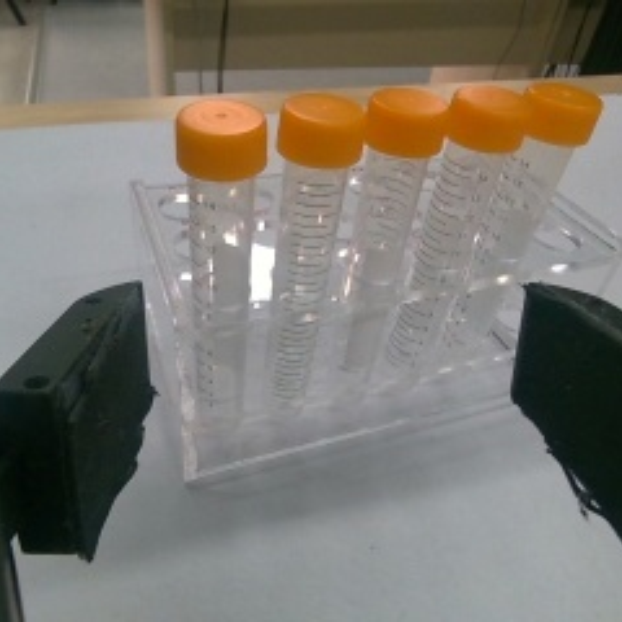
If the orange screw cap near (566, 107) slid sideways at a constant speed, which way, left or right, would get it out of the photo sooner? Format: JSON Answer: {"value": "right"}
Setting something down next to the orange-capped tube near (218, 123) but not between the orange screw cap near (566, 107) and the orange-capped tube, which side of the orange-capped tube should it go, left or right? Format: JSON Answer: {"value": "left"}
